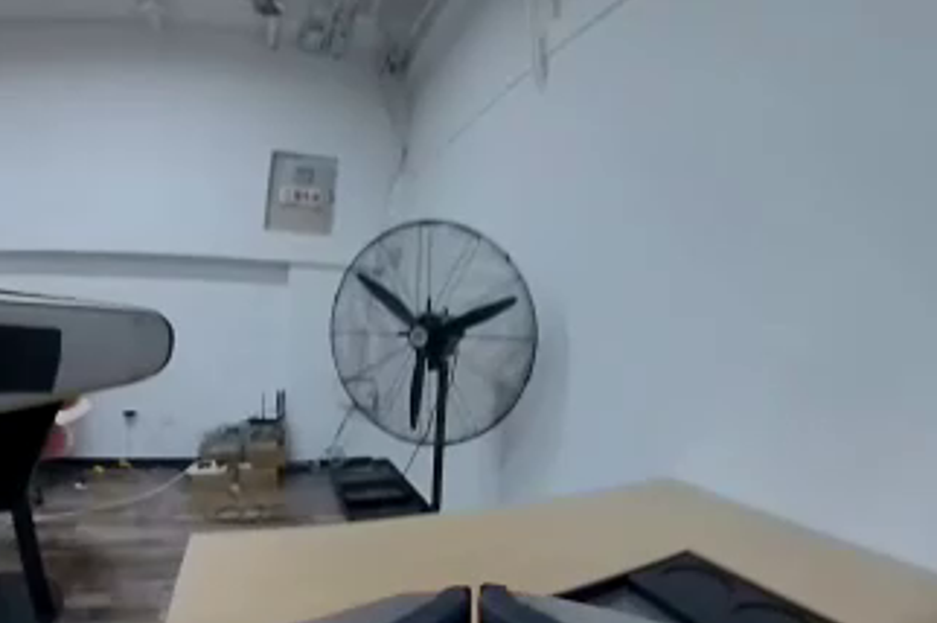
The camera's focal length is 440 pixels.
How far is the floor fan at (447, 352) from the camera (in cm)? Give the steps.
Physical size ≈ 74.0 cm
Edges: (367, 248), (499, 419)
Size in the image = sqrt((499 - 367)^2 + (419 - 248)^2) = 216 px
Distance = focal length * physical size / size in the image = 440 * 74.0 / 216 = 150.7 cm
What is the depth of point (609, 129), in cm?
116.1
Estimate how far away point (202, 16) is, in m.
2.068
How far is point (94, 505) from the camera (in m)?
1.859
